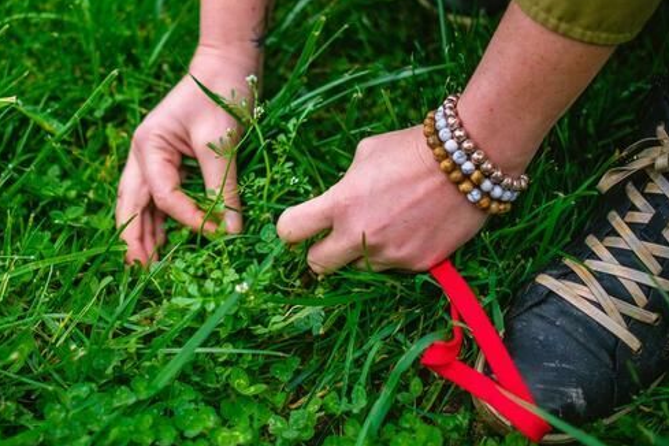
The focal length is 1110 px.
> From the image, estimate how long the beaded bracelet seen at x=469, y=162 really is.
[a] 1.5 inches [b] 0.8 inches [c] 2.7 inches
[c] 2.7 inches
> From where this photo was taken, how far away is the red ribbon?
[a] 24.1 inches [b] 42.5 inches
[a] 24.1 inches
